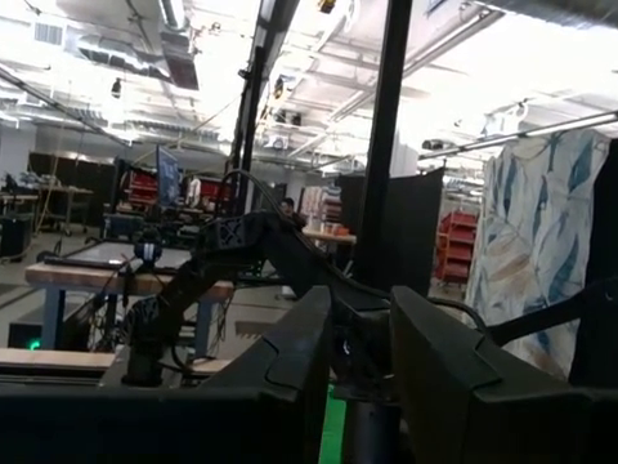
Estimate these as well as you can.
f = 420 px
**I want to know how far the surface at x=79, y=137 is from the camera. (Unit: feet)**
17.7 ft

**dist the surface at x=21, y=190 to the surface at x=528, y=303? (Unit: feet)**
19.0 ft

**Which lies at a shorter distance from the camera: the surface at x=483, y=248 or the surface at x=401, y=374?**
the surface at x=401, y=374

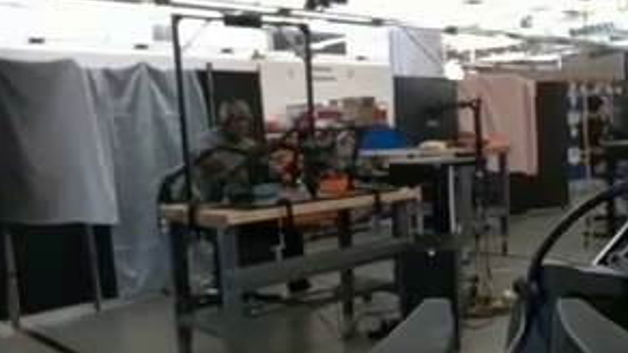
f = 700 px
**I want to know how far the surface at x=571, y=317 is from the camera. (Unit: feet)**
0.3 ft

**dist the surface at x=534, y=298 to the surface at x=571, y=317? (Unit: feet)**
1.0 ft

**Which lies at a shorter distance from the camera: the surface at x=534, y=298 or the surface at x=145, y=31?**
the surface at x=534, y=298

